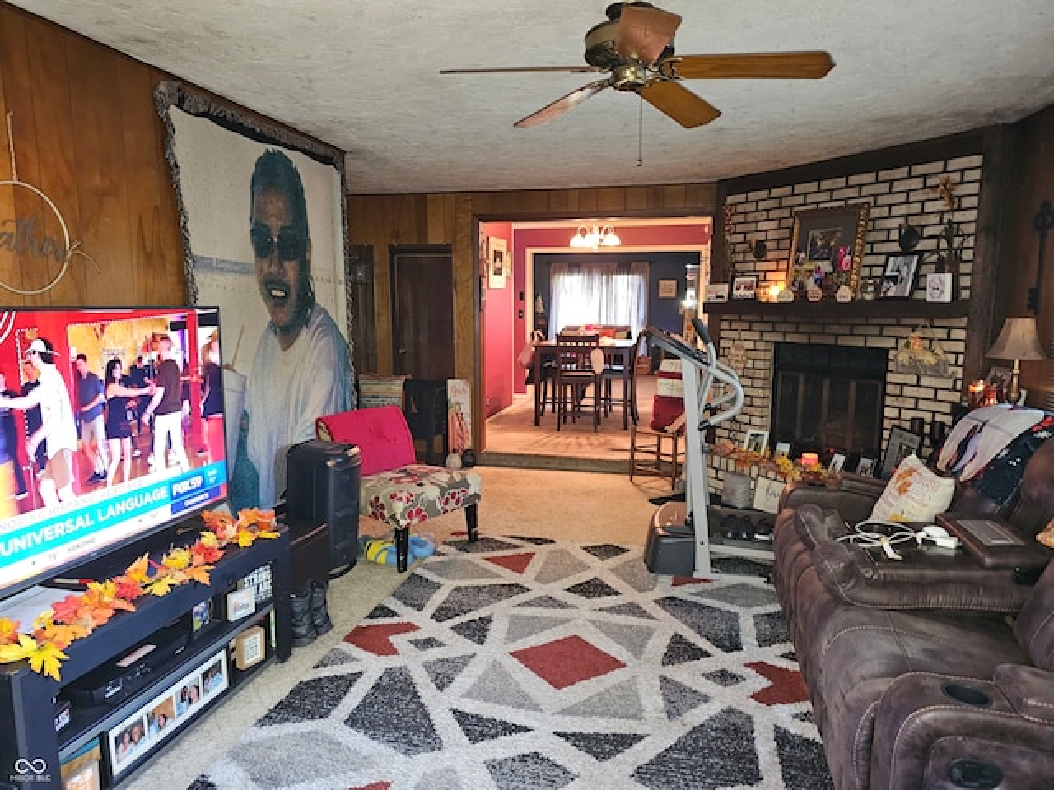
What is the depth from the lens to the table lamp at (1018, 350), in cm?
304.3
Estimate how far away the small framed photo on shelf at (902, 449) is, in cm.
398.2
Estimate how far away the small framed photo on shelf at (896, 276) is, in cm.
397.9
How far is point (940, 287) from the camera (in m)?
3.715
